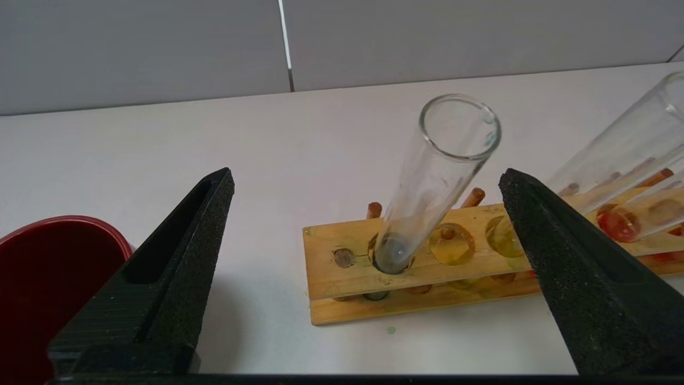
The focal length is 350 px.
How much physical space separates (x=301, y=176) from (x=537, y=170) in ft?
0.69

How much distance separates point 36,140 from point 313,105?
0.846ft

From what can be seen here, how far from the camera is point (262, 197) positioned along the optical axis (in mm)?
287

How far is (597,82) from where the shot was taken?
364 millimetres

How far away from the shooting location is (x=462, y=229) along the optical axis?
0.581 feet

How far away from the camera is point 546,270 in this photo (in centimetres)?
9.5

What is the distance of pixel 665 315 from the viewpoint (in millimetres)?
67

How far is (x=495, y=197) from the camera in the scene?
0.29 m

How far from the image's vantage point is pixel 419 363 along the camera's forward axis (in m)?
0.23

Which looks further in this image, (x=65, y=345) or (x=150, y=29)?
(x=150, y=29)

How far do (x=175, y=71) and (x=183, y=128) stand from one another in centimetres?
5.1

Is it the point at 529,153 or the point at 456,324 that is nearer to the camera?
the point at 456,324

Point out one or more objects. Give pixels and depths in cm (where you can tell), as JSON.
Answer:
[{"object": "dark-red cup", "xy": [53, 278], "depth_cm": 19.1}, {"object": "darker teal tube", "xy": [427, 182]}]

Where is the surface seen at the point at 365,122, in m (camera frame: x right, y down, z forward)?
(0.026, -0.065, 0.330)

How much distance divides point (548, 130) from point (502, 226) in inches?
8.55

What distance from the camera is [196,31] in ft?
0.90

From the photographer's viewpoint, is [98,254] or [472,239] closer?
[472,239]

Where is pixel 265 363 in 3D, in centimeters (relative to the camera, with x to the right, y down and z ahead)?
(-4.8, 11.3, 22.3)
